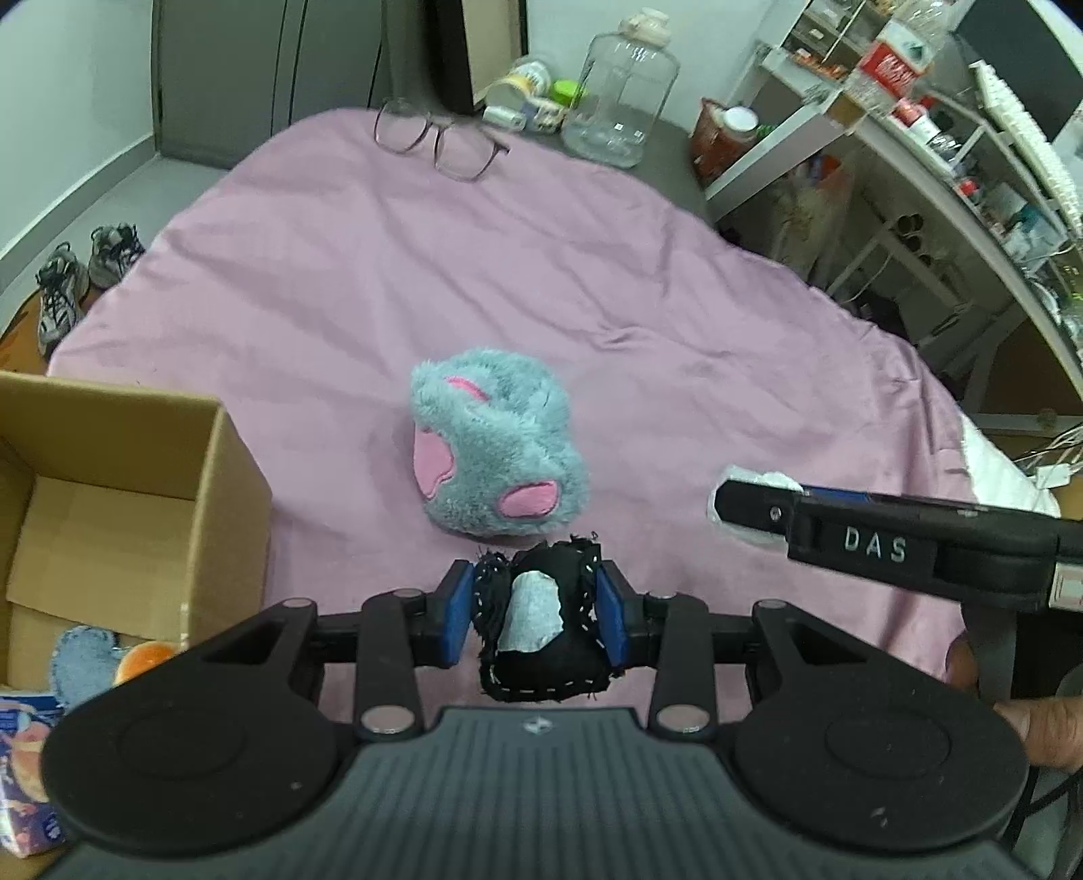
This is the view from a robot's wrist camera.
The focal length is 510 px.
Ranking the cardboard box and the black stitched fabric pouch by depth, the farther comes out as the cardboard box.
The breadth of the grey-blue plush toy is about 7.5 centimetres.
The depth of the grey-blue plush toy is 20.6 centimetres.
